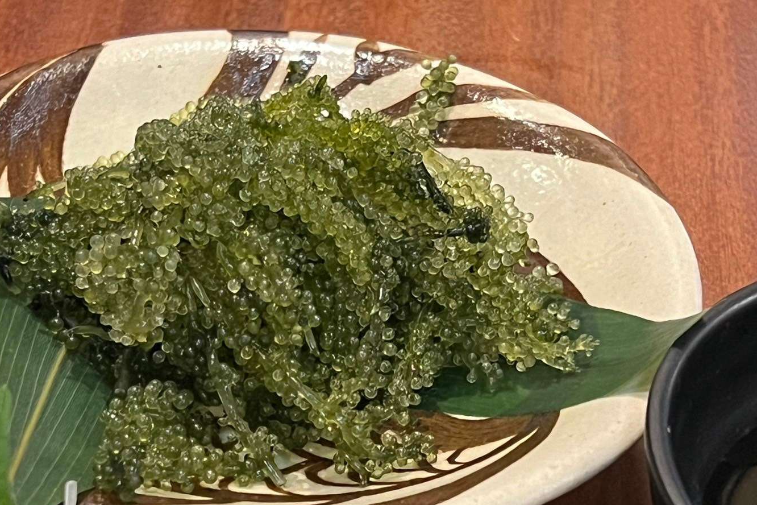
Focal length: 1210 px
(1) Given 14 cm, is the green sea grape cluster located at x=283, y=282 nearer the camera than that? Write 1 for yes and 0 for no.
Solution: 0
(2) Report the point-to-point distance between the green leaf garnish located at x=569, y=389 and the green sea grape cluster located at x=283, y=282. Answer in centimetres.
Solution: 7 cm
(3) Would you say the green leaf garnish located at x=569, y=389 sits under 50 cm away from the camera? Write 1 for yes and 0 for no.
Solution: 1
(4) How far away from the viewer does the surface at x=3, y=166 sit? Answer in centimetres.
Solution: 30 cm
(5) Which one's nearer, the surface at x=514, y=183 or the surface at x=293, y=176?
Solution: the surface at x=293, y=176
